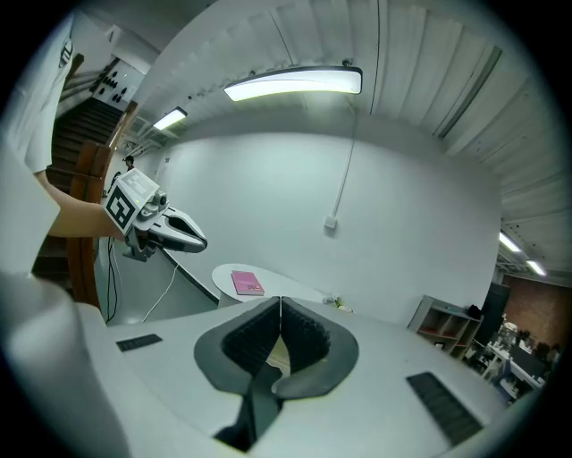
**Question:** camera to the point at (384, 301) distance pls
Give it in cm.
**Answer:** 87.2 centimeters

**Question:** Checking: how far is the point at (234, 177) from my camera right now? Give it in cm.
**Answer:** 144.2 centimeters

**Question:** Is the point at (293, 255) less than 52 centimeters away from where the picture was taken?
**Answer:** no

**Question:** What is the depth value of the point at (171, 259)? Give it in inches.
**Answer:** 70.8 inches

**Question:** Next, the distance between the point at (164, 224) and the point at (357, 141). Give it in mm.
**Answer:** 1463 millimeters

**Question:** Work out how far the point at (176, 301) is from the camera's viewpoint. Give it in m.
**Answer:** 1.145 meters

